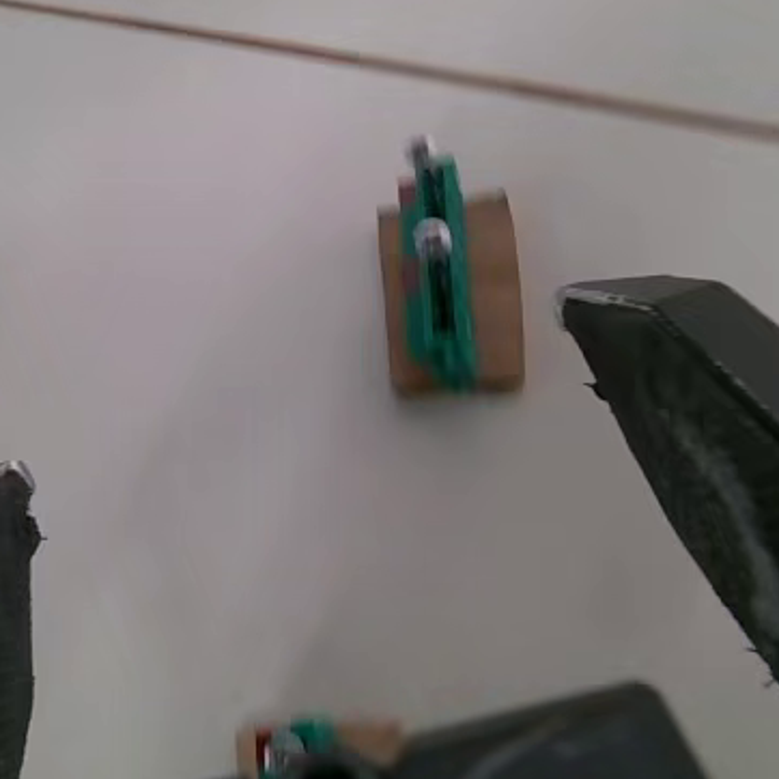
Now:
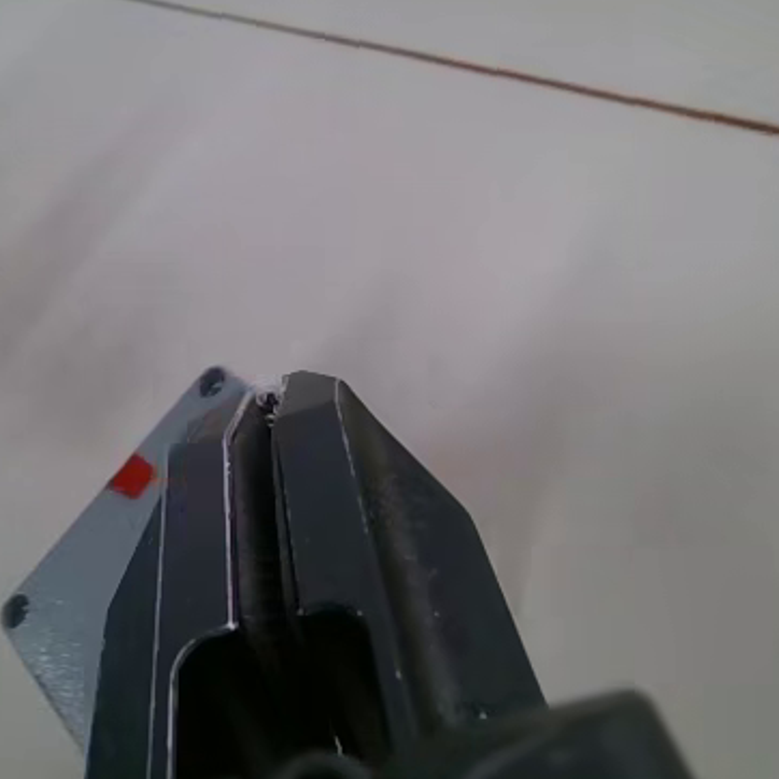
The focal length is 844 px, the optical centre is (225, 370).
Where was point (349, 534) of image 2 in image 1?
on the gripper
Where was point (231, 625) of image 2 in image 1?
on the gripper
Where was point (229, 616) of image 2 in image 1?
on the gripper
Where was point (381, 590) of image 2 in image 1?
on the gripper
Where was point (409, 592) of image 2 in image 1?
on the gripper
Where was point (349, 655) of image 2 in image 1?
on the gripper
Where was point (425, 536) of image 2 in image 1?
on the gripper
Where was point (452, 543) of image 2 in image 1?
on the gripper
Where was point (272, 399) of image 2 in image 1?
on the gripper
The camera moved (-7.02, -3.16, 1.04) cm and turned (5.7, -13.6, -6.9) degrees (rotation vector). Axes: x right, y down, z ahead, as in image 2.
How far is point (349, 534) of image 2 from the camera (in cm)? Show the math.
Match in image 1: it moves with the camera, so can't triangulate
Depth ≈ 6.6 cm
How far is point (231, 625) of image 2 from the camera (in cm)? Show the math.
Match in image 1: it moves with the camera, so can't triangulate
Depth ≈ 6.2 cm
